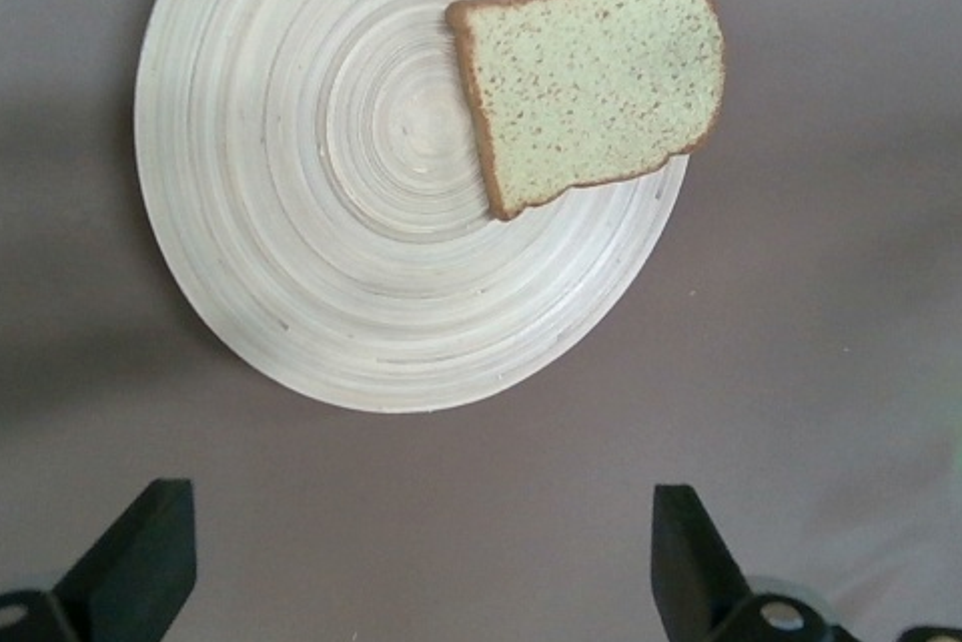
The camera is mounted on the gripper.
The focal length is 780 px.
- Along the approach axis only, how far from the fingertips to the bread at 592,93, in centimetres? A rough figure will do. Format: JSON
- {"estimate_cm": 26}
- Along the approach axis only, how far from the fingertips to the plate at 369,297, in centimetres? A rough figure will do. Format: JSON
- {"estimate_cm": 24}
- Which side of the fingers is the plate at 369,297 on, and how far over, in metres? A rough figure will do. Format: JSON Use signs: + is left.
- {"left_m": 0.04}
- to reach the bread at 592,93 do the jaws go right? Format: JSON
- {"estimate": true}
